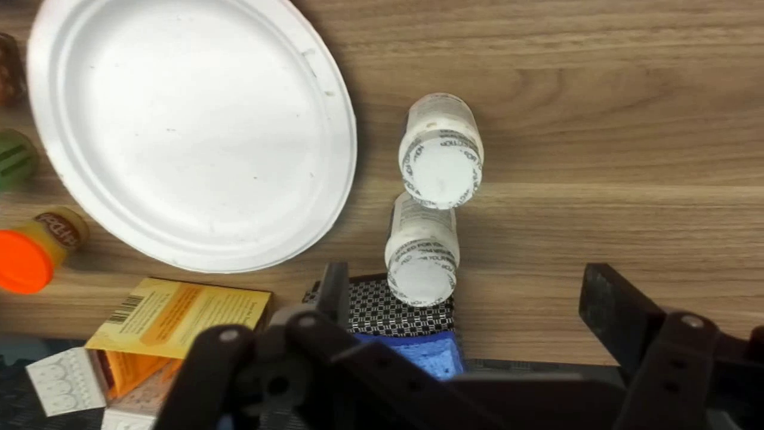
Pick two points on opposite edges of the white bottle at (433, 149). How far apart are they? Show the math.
Physical span: about 4.4 cm
Edge pixels: (400, 146), (483, 155)
Span in the image = sqrt((483 - 400)^2 + (155 - 146)^2) = 83 px
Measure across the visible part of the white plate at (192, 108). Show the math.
Physical span: about 21.9 cm
Edge pixels: (41, 136), (356, 136)
Span in the image = 356 - 41 = 315 px
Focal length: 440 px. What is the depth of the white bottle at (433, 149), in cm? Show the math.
Distance = focal length * physical span / span in the image = 440 * 4.4 / 83 = 23.3 cm
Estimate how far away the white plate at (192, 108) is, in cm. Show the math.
Distance = focal length * physical span / span in the image = 440 * 21.9 / 315 = 30.6 cm
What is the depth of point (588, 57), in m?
0.27
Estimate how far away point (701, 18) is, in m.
0.25
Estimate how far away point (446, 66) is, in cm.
27.5
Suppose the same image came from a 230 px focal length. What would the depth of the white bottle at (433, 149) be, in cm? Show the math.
Distance = focal length * physical span / span in the image = 230 * 4.4 / 83 = 12.2 cm
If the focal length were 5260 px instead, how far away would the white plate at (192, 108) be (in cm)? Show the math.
Distance = focal length * physical span / span in the image = 5260 * 21.9 / 315 = 365.7 cm
